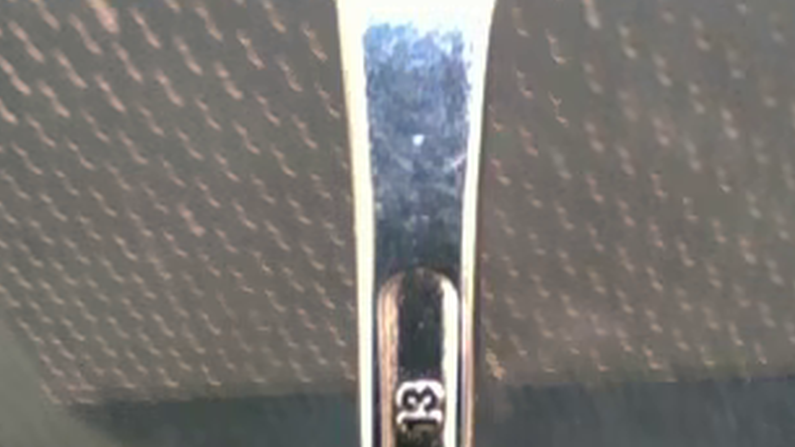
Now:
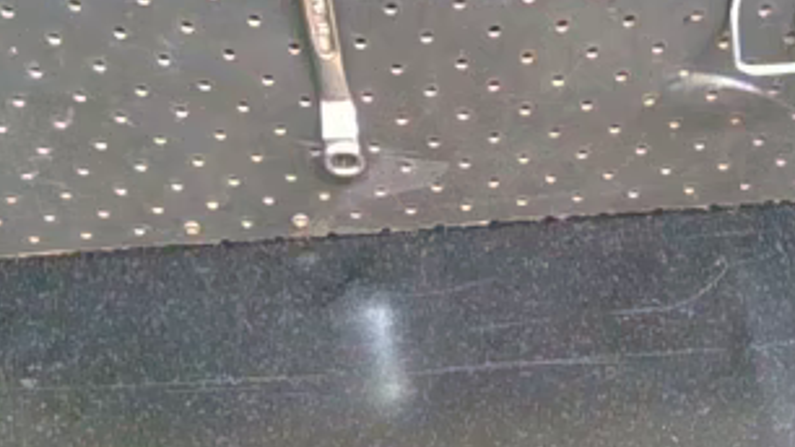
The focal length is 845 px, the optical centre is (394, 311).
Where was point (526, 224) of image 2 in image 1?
[713, 384]
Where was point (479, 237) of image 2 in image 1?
[666, 394]
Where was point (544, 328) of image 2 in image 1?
out of view
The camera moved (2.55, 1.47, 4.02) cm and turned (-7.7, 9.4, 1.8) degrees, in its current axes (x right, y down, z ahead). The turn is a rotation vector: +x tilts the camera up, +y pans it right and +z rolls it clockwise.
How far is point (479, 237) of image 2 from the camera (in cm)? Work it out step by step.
Same point in image 1: (666, 394)
Lens distortion: small
Without the rotation = (666, 394) rotated by (7.7, -9.4, -1.8) degrees = (519, 273)
Disparity in x = 519 - 479 = 40 px
Pixels from centre = 519 - 394 = 125 px
Depth = (focal length · move right - pixels from centre · move ahead) / disparity = (845 · 2.55 - 125 · 4.02) / 40 = (2154.75 - 502.5) / 40 = 1652.25 / 40 = 41.3 cm
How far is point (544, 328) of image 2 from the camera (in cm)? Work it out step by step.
Same point in image 1: out of view, so can't triangulate
Estimated depth ≈ 37.6 cm
